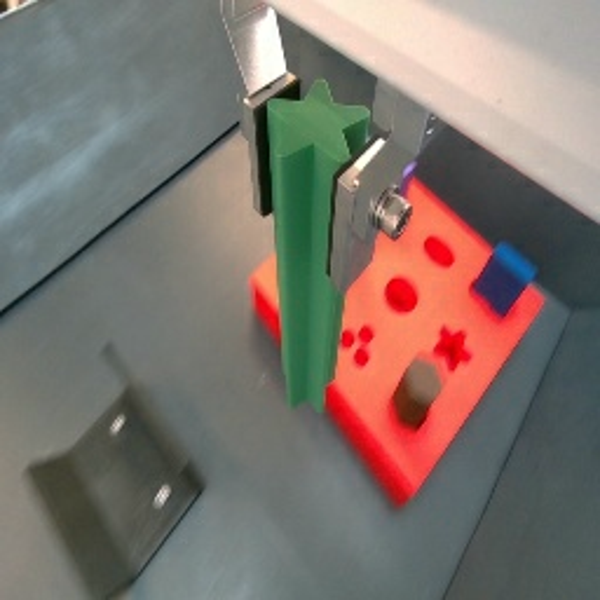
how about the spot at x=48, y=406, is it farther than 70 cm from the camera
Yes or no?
No.

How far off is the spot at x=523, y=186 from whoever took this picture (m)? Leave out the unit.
0.430

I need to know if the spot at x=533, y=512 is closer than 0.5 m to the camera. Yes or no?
Yes.

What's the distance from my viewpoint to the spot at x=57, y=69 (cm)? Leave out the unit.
44.8

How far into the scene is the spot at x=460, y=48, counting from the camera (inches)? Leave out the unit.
2.5

